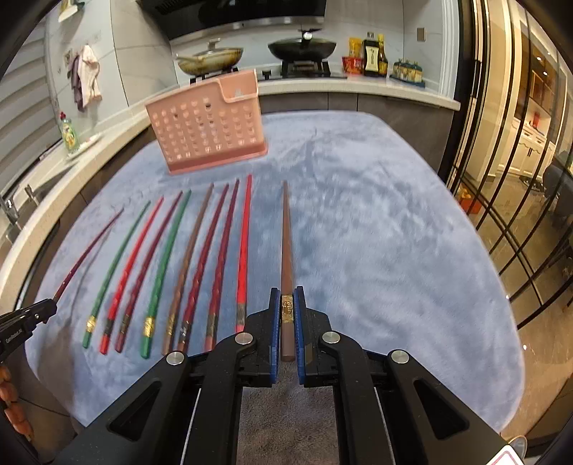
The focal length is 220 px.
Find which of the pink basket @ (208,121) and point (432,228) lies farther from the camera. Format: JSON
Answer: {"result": "pink basket @ (208,121)"}
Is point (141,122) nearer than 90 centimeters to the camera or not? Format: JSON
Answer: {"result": true}
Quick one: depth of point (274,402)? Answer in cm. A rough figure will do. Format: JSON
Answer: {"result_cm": 12}
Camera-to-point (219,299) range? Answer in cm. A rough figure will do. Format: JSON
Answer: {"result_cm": 18}
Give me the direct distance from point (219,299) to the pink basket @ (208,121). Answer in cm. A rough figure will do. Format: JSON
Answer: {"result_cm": 26}
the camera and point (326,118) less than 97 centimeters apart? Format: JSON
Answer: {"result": true}
